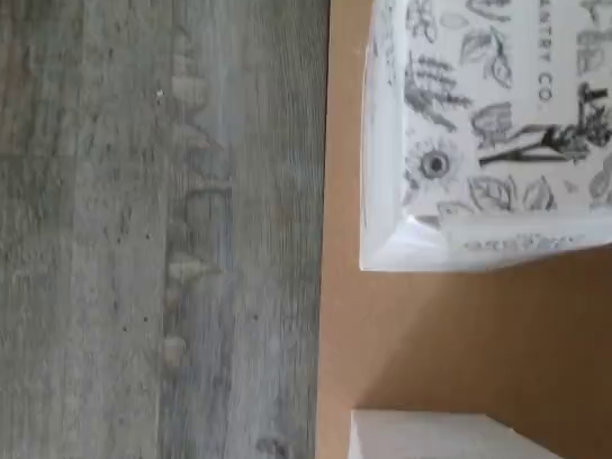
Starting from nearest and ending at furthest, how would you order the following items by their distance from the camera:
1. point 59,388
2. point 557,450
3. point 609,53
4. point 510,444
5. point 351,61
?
point 609,53, point 510,444, point 557,450, point 351,61, point 59,388

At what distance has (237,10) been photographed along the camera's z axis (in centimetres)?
43.0

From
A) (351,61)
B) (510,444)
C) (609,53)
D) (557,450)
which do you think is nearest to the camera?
(609,53)

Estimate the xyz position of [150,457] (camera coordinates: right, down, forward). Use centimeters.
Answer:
(-9.0, 13.2, 39.4)

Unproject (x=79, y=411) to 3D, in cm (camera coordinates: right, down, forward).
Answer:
(-13.1, 10.5, 39.8)

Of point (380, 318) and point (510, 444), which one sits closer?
point (510, 444)

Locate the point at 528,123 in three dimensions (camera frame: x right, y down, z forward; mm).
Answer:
(51, -24, 154)

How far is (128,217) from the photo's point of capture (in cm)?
41.3

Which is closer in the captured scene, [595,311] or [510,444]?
[510,444]

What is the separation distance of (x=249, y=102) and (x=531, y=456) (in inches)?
11.01

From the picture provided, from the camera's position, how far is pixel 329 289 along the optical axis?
1.106 feet

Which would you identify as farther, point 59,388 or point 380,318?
point 59,388

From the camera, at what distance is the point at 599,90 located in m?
0.15

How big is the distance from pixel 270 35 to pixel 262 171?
3.37 inches

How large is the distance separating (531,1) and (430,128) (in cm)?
3.8

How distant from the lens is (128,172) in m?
0.42

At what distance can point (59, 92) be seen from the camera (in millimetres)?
423

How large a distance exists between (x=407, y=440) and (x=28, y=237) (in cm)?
27.5

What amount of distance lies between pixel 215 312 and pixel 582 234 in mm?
273

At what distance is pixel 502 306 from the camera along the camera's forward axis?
33.1 centimetres

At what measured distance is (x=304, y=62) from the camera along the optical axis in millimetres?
426

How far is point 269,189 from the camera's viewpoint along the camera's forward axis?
1.362ft

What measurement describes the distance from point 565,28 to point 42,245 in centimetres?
33.7
